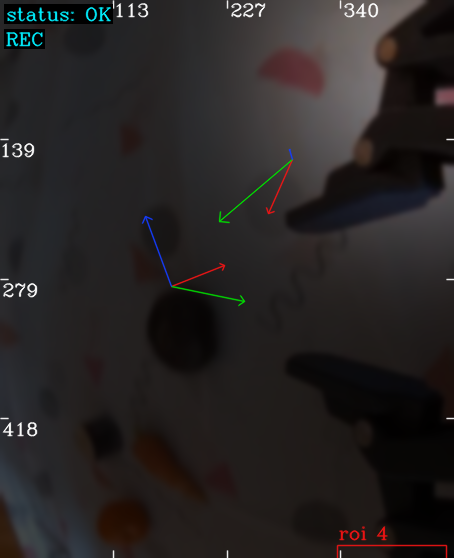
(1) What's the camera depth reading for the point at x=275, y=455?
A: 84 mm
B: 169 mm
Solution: B: 169 mm
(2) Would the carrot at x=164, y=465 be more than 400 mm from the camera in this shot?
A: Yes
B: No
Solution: B: No
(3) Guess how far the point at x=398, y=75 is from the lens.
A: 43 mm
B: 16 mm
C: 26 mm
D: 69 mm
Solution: D: 69 mm
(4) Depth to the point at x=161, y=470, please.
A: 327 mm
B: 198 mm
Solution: B: 198 mm
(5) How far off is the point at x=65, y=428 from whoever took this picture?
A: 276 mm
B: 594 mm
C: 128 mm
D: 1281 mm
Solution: A: 276 mm
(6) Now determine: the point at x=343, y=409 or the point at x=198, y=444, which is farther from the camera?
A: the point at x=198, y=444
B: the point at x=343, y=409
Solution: A: the point at x=198, y=444
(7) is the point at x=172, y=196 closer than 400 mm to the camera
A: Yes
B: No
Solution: A: Yes
